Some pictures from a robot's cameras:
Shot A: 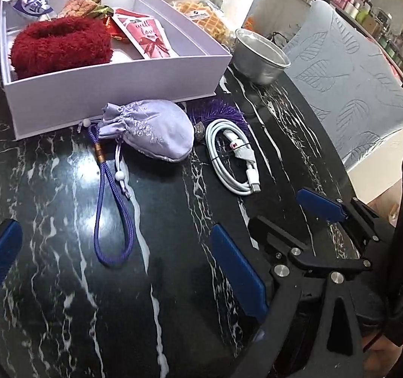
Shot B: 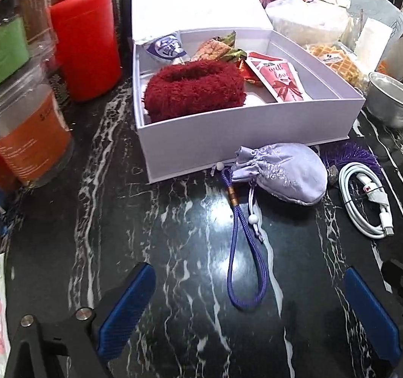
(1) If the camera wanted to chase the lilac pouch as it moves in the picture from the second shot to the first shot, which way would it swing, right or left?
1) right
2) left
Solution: 2)
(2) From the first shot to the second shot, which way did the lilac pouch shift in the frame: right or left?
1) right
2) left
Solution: 1)
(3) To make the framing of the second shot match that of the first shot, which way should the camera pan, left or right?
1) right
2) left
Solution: 1)
